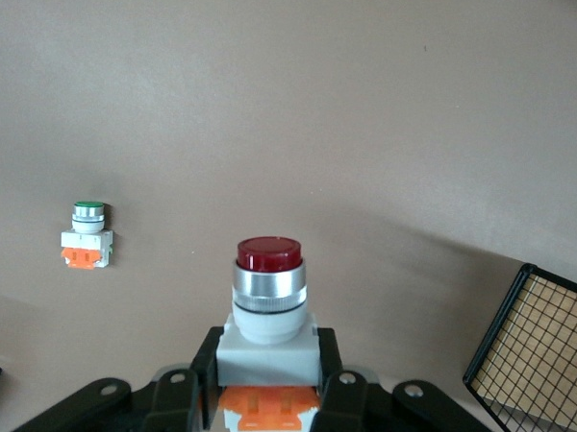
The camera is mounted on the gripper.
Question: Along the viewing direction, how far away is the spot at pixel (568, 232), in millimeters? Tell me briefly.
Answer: Looking through the camera, the spot at pixel (568, 232) is about 404 millimeters away.

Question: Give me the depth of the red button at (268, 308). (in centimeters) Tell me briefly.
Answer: Relative to the camera, the red button at (268, 308) sits at a depth of 13 centimeters.

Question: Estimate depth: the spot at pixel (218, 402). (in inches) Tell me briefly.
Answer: Measured from the camera, the spot at pixel (218, 402) is 5 inches away.

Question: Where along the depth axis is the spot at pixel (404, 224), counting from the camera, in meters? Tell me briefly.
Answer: Relative to the camera, the spot at pixel (404, 224) sits at a depth of 0.39 meters.

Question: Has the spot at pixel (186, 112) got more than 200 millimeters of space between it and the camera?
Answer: yes

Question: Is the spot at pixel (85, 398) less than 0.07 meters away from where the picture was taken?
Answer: no

